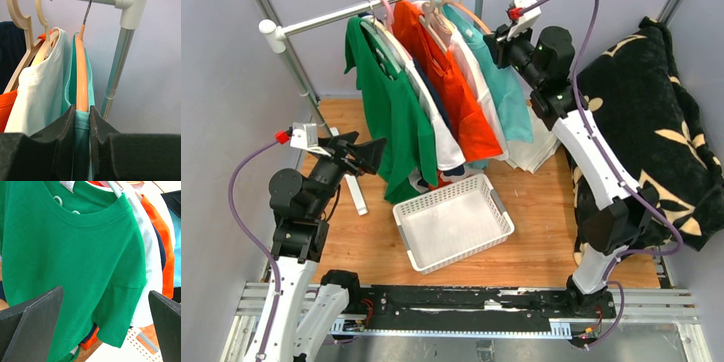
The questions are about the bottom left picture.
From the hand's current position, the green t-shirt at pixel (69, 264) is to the left.
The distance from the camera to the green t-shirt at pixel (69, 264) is 29cm.
